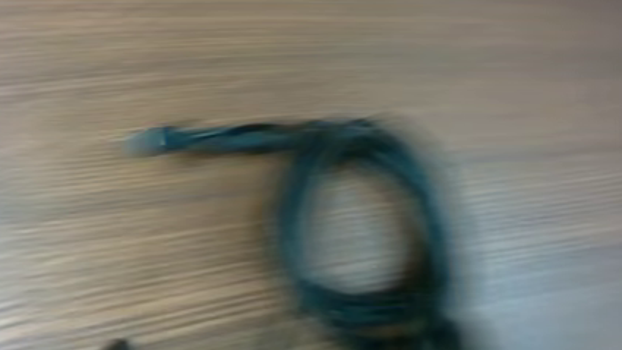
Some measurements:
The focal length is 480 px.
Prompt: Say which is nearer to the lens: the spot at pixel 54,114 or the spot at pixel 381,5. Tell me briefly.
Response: The spot at pixel 54,114, by the look of it.

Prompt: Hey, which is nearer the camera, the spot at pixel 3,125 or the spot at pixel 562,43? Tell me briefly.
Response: The spot at pixel 3,125, by the look of it.

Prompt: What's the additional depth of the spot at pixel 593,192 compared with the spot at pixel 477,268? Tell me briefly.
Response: Looks like 4.5 centimetres.

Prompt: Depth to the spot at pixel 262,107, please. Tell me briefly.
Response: 22.0 centimetres from the camera.

